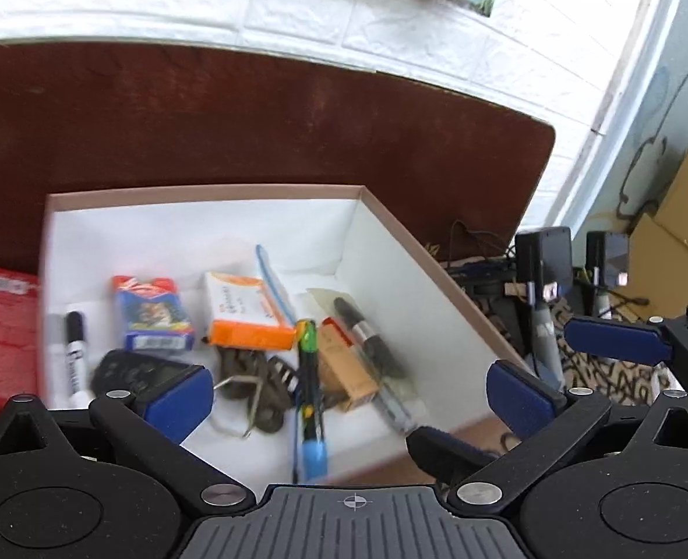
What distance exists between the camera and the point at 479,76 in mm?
481

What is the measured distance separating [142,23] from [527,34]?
47.0 centimetres

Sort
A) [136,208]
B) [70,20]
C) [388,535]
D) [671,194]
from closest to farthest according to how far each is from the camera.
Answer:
[388,535] → [70,20] → [136,208] → [671,194]

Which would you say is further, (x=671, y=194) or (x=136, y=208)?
(x=671, y=194)

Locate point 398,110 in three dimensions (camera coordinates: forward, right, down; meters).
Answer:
(0.413, 0.055, -0.170)

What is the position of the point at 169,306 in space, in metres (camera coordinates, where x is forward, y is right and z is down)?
(0.354, -0.150, 0.024)

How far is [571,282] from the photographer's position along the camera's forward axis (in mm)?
453

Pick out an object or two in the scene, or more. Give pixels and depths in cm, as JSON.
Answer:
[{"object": "black gadget", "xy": [130, 375], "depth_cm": 28.6}, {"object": "brown table", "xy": [218, 113], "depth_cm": 32.6}]

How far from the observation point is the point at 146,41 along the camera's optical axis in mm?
262

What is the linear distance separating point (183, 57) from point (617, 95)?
769 mm

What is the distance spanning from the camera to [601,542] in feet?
0.141

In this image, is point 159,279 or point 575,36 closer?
point 159,279

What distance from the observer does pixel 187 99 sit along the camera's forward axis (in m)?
0.305

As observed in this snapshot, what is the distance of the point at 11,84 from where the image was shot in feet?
0.718

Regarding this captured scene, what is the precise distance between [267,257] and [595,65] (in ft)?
2.101

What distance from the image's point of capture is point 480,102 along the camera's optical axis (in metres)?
0.460

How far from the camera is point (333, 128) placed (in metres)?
0.390

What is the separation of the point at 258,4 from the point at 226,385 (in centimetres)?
31.0
